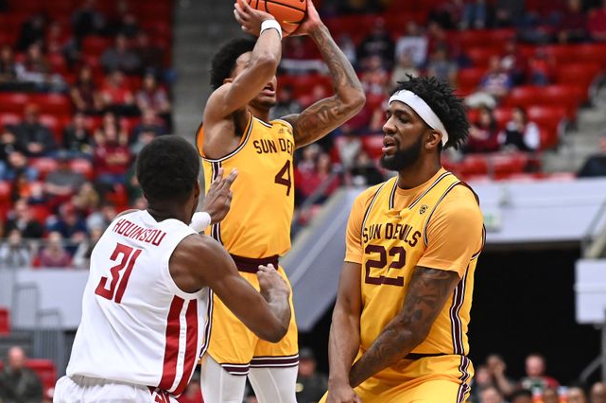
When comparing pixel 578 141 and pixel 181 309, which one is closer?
pixel 181 309

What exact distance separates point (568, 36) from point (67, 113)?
9.20m

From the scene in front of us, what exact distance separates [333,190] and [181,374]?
16.0 meters

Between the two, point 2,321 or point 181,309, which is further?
point 2,321

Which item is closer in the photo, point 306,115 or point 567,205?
point 306,115

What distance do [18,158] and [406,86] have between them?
15638 mm

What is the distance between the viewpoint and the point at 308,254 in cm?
2183

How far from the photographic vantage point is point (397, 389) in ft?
24.8

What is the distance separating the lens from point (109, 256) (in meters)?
6.69

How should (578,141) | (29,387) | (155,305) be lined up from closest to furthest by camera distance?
1. (155,305)
2. (29,387)
3. (578,141)

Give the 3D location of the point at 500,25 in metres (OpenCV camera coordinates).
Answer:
(3.74, -3.34, 26.92)

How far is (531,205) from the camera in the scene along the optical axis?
21.3 meters

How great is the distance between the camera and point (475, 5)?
27.2m

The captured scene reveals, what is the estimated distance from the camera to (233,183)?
8223 mm

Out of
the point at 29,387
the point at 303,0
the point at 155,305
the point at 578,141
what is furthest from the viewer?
the point at 578,141

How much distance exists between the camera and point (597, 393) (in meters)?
15.7

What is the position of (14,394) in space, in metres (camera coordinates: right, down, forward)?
(-3.68, 2.47, 18.07)

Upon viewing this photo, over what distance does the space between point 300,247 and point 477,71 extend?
592cm

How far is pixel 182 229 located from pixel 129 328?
0.52m

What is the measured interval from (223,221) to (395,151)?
1.17m

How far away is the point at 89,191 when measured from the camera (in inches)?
853

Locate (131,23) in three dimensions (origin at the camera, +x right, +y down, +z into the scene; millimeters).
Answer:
(-3394, -3534, 28104)

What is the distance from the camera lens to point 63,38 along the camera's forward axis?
2794 cm
